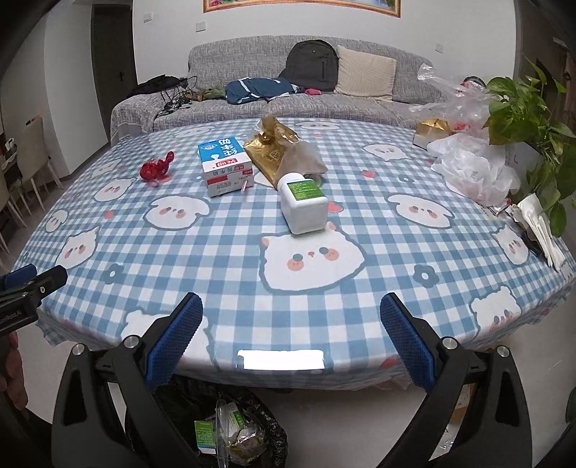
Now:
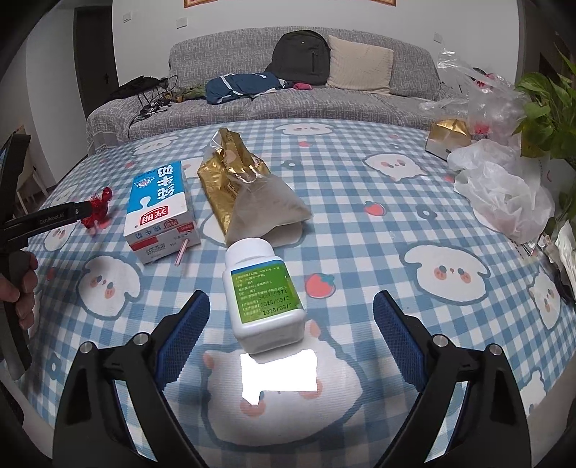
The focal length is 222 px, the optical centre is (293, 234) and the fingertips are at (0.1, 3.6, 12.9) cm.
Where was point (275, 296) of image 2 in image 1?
[313, 191]
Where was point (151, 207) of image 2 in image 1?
[222, 159]
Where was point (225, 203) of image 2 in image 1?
[269, 164]
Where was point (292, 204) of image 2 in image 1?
[317, 162]
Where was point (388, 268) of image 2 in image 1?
[377, 203]
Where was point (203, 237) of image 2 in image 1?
[255, 183]
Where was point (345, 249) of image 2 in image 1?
[348, 191]
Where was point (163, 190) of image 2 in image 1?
[228, 151]
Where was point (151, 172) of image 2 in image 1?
[213, 142]
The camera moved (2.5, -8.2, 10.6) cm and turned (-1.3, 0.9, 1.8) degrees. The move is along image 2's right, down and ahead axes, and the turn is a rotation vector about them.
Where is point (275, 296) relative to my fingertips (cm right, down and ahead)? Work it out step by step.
In image 1: (313, 191)
Lens distortion: small
Corrected for the turn = (313, 191) rotated by (1.3, -0.9, -1.8) degrees = (308, 185)
Shift in y = 185 - 296 = -111 px
Pixels from centre = 185 - 234 = -49 px
Depth = (focal length * move down - pixels from centre * move ahead) / shift = (222 * (-8.2) - (-49) * 10.6) / (-111) = (-1820.4 - (-519.4)) / (-111) = -1301 / (-111) = 11.7 cm
Right of the camera = (x - centre x) * depth / focal length = (275 - 293) * 11.7 / 222 = -0.9 cm
Down from the camera = (y - centre y) * depth / focal length = (296 - 234) * 11.7 / 222 = 3.3 cm
From the fingertips = (right, down, depth) - fingertips = (-0.9, 3.3, 11.7) - (0.1, 3.6, 12.9) = (-1.0, -0.3, -1.2) cm
Is that point where the fingertips would close? yes
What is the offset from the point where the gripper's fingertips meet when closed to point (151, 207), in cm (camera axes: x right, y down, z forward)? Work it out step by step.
In image 1: (222, 159)
Lens distortion: too large to triangulate
Depth: about 17.3 cm
Right of the camera: about -13.1 cm
Down from the camera: about -2.5 cm
From the fingertips = (right, down, depth) - fingertips = (-13.1, -2.5, 17.3) - (0.1, 3.6, 12.9) = (-13.2, -6.1, 4.4) cm
Is that point where the fingertips would close? no
